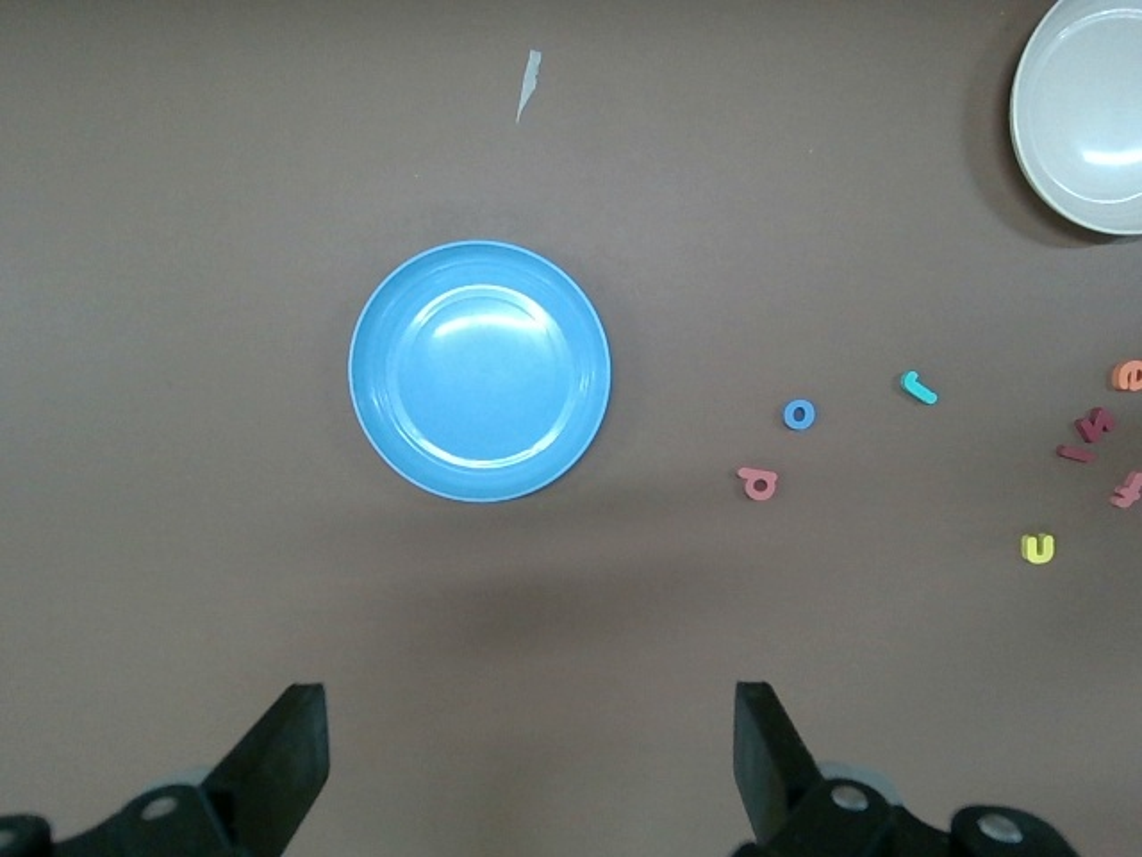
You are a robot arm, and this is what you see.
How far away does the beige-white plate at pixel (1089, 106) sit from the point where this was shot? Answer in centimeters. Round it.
54 centimeters.
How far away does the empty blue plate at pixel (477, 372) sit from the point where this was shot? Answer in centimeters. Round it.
54 centimeters.
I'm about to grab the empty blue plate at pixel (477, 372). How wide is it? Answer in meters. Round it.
0.20 meters.
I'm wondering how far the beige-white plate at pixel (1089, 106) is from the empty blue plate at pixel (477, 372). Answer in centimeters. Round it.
52 centimeters.
